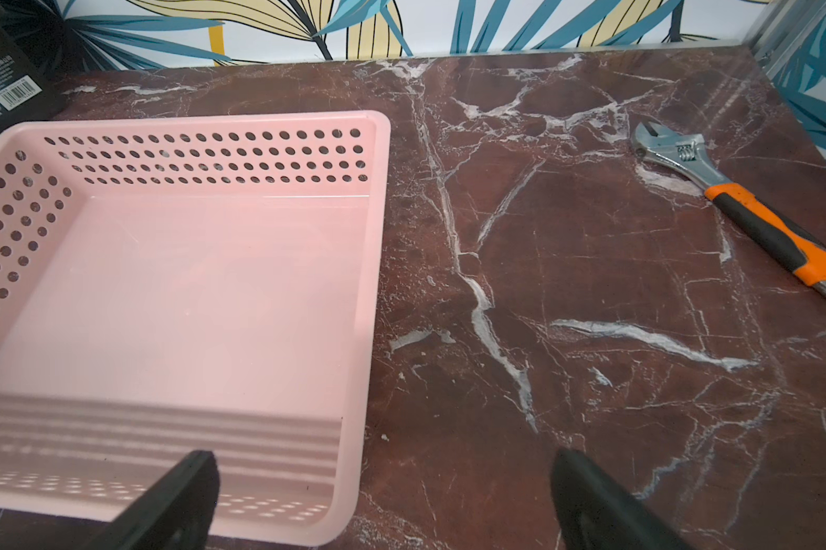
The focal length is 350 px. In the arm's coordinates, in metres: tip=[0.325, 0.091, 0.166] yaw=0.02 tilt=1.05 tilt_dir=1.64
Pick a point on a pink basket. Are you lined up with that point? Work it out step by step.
Pink basket: at (134, 287)
Where the gripper would land if lowered vertically: (404, 496)
Gap right in the image ≈ -0.235 m
Gap up in the image ≈ 0.148 m
Image right, in the arm's axes = (cos(yaw), sin(yaw)) = (cos(0.02), sin(0.02)) = (1.000, 0.020)
Image up, in the arm's axes = (-sin(yaw), cos(yaw)) = (-0.020, 1.000)
Move = gap right × image right + gap up × image up = -0.235 × (1.000, 0.020) + 0.148 × (-0.020, 1.000) = (-0.238, 0.143) m
New position = tip + move = (0.325, 0.091) + (-0.238, 0.143) = (0.087, 0.234) m
Distance to move = √((-0.238)² + 0.143²) = 0.278 m
Lined up (within 0.02 m)? 0.278 ≥ 0.02, so no
